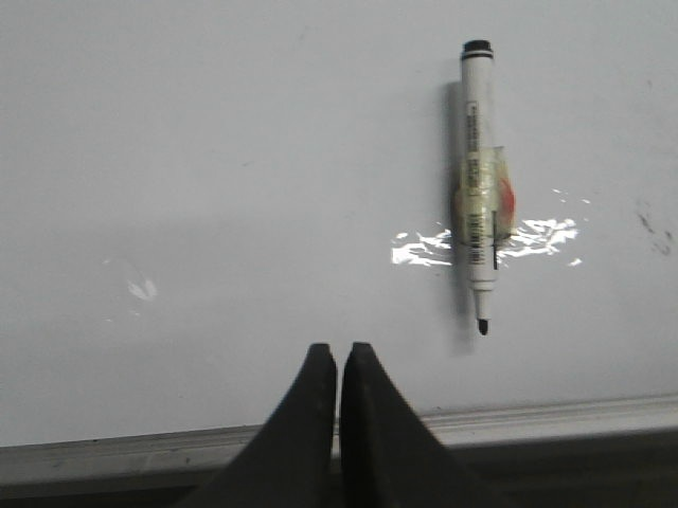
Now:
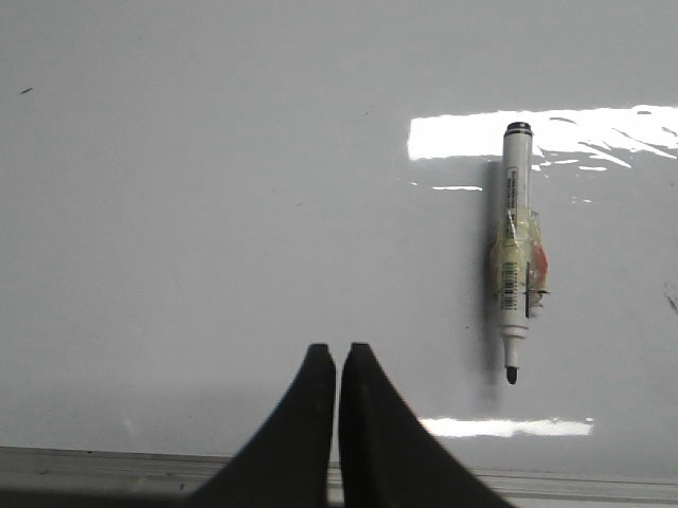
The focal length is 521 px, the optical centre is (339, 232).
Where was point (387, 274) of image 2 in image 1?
[351, 231]
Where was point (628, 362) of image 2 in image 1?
[598, 284]
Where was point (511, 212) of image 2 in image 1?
[473, 156]
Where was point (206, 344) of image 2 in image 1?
[181, 327]
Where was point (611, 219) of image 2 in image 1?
[583, 134]
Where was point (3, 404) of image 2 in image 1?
[2, 409]
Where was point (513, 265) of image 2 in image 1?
[478, 217]
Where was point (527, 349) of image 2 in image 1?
[497, 286]
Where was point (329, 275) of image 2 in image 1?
[292, 241]
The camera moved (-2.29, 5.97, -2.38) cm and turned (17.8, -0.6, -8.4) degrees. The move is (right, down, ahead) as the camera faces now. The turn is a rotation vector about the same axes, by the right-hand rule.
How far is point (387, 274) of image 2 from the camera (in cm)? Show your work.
In image 1: (351, 231)
Lens distortion: small
Corrected for the turn = (351, 231) rotated by (-17.8, 0.6, 8.4) degrees = (345, 400)
Disparity in y = 400 - 274 = 126 px
Pixels from centre = 400 - 232 = 168 px
Depth = (focal length · move down - pixels from centre · move ahead) / disparity = (521 · 5.97 - 168 · (-2.38)) / 126 = (3110.37 - (-399.84)) / 126 = 3510.21 / 126 = 27.9 cm
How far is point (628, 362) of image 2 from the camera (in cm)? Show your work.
In image 1: (598, 284)
Lens distortion: small
Corrected for the turn = (598, 284) rotated by (-17.8, 0.6, 8.4) degrees = (607, 502)
Disparity in y = 502 - 362 = 140 px
Pixels from centre = 502 - 232 = 270 px
Depth = (focal length · move down - pixels from centre · move ahead) / disparity = (521 · 5.97 - 270 · (-2.38)) / 140 = (3110.37 - (-642.6)) / 140 = 3752.97 / 140 = 26.8 cm
